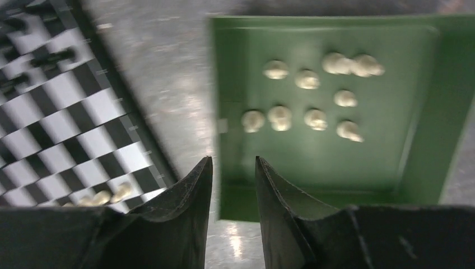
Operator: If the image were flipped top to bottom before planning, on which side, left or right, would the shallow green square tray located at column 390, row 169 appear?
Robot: right
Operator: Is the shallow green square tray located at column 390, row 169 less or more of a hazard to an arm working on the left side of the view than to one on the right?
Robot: less
